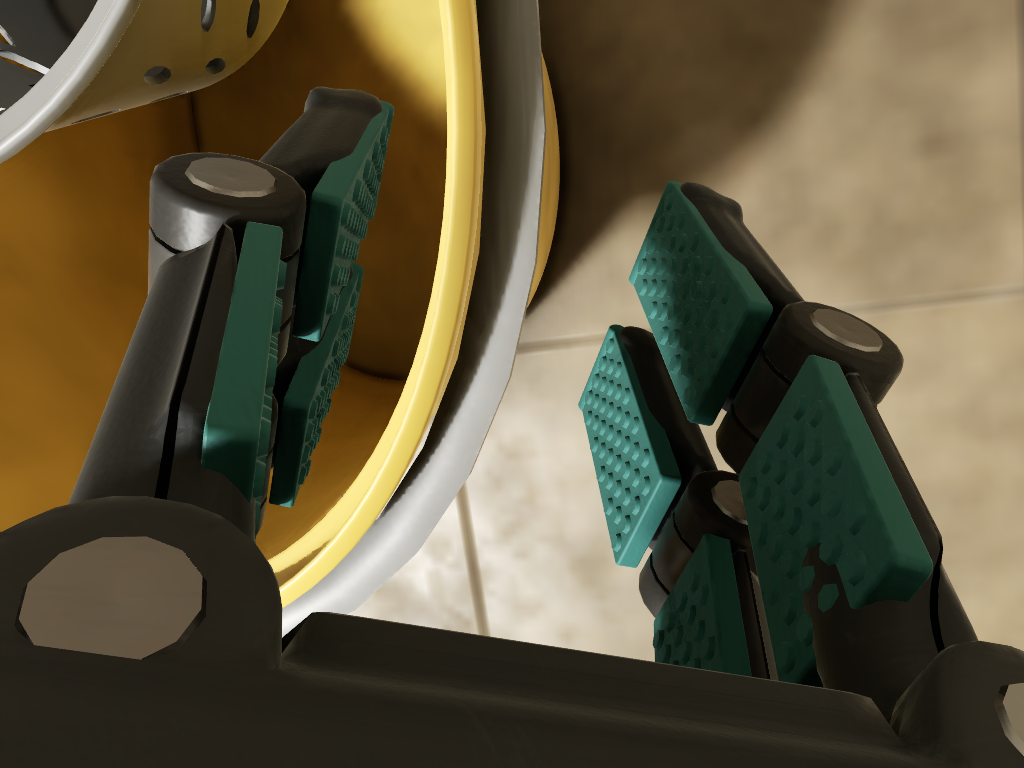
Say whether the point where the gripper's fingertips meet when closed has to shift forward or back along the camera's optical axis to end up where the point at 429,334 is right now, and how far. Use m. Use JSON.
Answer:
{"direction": "forward", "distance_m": 0.063}

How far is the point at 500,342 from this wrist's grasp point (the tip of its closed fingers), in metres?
0.085

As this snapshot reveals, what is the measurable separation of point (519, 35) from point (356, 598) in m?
0.171

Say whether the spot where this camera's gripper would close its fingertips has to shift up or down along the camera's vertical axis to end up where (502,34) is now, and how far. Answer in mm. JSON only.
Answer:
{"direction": "up", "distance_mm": 80}

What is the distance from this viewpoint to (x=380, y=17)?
441 millimetres

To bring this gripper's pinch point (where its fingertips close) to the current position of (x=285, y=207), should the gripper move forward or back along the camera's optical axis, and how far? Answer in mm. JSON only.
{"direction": "back", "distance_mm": 49}

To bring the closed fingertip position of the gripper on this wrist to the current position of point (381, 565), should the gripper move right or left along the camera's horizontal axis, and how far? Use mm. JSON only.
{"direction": "left", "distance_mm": 38}

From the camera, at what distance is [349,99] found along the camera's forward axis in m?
0.115

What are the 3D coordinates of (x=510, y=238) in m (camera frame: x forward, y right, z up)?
(0.207, 0.000, 0.040)

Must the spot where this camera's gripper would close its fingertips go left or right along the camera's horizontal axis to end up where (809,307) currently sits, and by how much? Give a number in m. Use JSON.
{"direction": "right", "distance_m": 0.041}

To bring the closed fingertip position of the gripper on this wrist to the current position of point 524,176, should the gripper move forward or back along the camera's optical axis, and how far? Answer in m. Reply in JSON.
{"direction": "forward", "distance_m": 0.075}

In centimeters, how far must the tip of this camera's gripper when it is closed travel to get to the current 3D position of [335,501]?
15.1

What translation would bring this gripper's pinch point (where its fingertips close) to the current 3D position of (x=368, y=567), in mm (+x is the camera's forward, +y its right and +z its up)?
(105, -42, -68)

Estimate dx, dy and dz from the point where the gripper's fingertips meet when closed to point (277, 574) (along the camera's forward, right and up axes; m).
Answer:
(0.103, -0.069, -0.070)

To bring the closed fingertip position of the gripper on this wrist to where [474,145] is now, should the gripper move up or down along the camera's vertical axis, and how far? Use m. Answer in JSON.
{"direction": "up", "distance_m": 0.046}

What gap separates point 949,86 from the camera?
386mm

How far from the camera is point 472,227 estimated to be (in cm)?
19.0

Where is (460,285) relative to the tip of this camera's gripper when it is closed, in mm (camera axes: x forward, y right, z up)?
(63, -11, 13)
